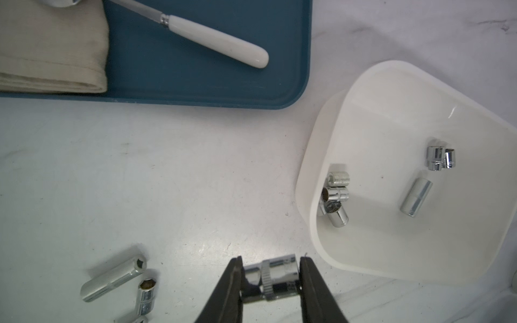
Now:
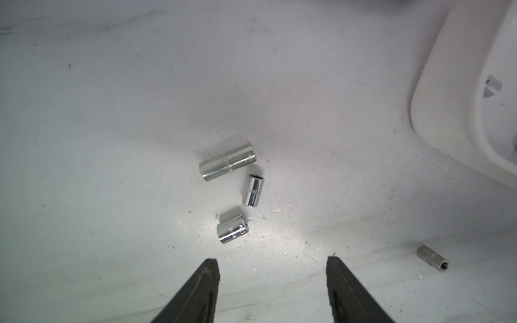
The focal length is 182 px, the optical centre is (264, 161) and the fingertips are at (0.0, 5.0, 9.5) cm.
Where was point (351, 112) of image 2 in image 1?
[241, 206]
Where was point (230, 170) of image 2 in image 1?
[114, 288]
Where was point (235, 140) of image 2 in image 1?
[124, 251]
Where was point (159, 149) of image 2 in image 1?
[39, 276]
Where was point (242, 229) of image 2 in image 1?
out of view
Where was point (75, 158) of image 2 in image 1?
out of view
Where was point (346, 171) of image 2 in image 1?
[244, 256]
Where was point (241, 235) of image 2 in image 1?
out of view
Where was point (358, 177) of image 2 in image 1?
[257, 259]
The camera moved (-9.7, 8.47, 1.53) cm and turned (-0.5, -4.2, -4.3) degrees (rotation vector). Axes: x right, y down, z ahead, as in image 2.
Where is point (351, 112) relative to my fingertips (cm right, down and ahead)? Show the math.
In image 1: (241, 206)
Lens distortion: small
With the camera's turn undone = (241, 206) rotated by (0.5, 4.2, 4.3) degrees = (251, 203)
Shift in x = 251 − 351 = -100 px
Pixels from centre = 251 − 264 = -13 px
Depth = (focal length × move right − pixels from centre × move ahead) / shift = (182 × (-9.7) − (-13) × 1.53) / (-100) = (-1765.4 − (-19.89)) / (-100) = -1745.51 / (-100) = 17.5 cm
Right of the camera ≈ 8.3 cm
Down from the camera ≈ -4.4 cm
From the fingertips = (right, down, depth) − fingertips = (8.3, -4.4, 17.5) − (0.0, 5.0, 9.5) = (8.3, -9.4, 8.0) cm
Between the fingers? no
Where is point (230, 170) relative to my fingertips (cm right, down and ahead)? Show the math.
In image 1: (114, 288)
Lens distortion: small
With the camera's turn undone = (114, 288) rotated by (0.5, 4.2, 4.3) degrees = (128, 268)
Shift in x = 128 − 230 = -102 px
Pixels from centre = 128 − 264 = -136 px
Depth = (focal length × move right − pixels from centre × move ahead) / shift = (182 × (-9.7) − (-136) × 1.53) / (-102) = (-1765.4 − (-208.08)) / (-102) = -1557.32 / (-102) = 15.3 cm
Right of the camera = (x − centre x) × depth / focal length = (230 − 264) × 15.3 / 182 = -2.9 cm
Down from the camera = (y − centre y) × depth / focal length = (170 − 161) × 15.3 / 182 = 0.8 cm
From the fingertips = (right, down, depth) − fingertips = (-2.9, 0.8, 15.3) − (0.0, 5.0, 9.5) = (-2.9, -4.2, 5.8) cm
Between the fingers? no
